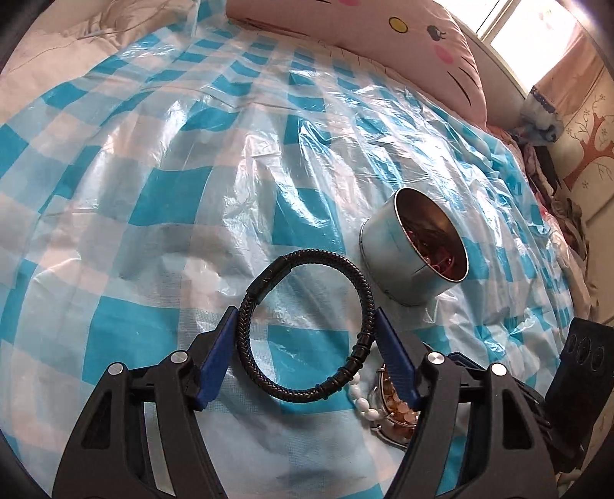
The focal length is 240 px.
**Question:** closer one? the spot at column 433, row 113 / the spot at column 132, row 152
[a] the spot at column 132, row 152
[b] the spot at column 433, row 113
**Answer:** [a] the spot at column 132, row 152

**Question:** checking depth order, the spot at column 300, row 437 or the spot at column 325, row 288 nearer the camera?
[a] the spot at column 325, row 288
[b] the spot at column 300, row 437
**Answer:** [b] the spot at column 300, row 437

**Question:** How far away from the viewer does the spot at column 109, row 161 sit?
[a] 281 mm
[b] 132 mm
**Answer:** [b] 132 mm

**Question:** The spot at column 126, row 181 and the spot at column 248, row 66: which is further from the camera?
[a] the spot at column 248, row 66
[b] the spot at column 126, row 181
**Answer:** [a] the spot at column 248, row 66

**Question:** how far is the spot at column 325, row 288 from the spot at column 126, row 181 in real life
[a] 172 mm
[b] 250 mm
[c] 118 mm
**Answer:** [a] 172 mm

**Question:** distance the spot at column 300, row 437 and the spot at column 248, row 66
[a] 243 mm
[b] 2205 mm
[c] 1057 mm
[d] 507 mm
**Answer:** [d] 507 mm

